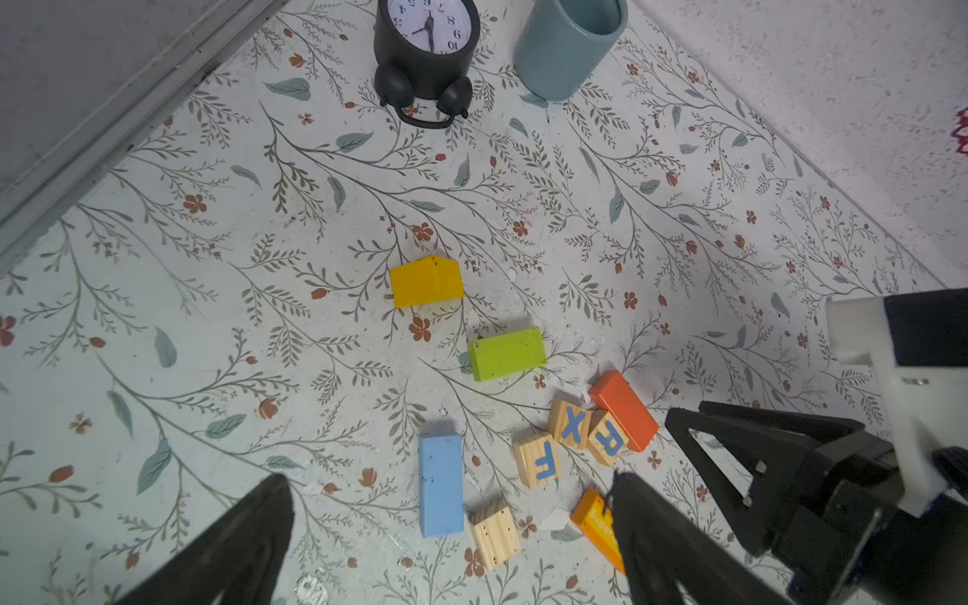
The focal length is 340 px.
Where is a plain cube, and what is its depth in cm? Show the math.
Location: (494, 535)
Endpoints: (474, 542), (516, 526)
Span in pixels = √((516 − 474)² + (542 − 526)²) = 45 px
Physical span ≈ 3.2 cm
Distance from the camera = focal length × physical span ÷ span in pixels = 340 × 3.2 ÷ 45 = 24.2 cm
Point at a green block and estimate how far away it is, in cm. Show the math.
Location: (507, 352)
Endpoints: (470, 362), (544, 346)
Span in pixels = √((544 − 470)² + (362 − 346)²) = 76 px
Physical span ≈ 6.4 cm
Distance from the camera = focal length × physical span ÷ span in pixels = 340 × 6.4 ÷ 76 = 28.6 cm
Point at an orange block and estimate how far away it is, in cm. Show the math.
Location: (623, 410)
Endpoints: (599, 378), (650, 441)
Span in pixels = √((650 − 599)² + (441 − 378)²) = 81 px
Physical span ≈ 6.6 cm
Distance from the camera = focal length × physical span ÷ span in pixels = 340 × 6.6 ÷ 81 = 27.7 cm
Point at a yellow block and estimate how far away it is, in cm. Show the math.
Location: (426, 281)
Endpoints: (392, 285), (460, 274)
Span in pixels = √((460 − 392)² + (285 − 274)²) = 69 px
Physical span ≈ 5.5 cm
Distance from the camera = focal length × physical span ÷ span in pixels = 340 × 5.5 ÷ 69 = 27.1 cm
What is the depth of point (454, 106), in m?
0.301
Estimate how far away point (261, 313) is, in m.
0.240
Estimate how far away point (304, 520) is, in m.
0.224
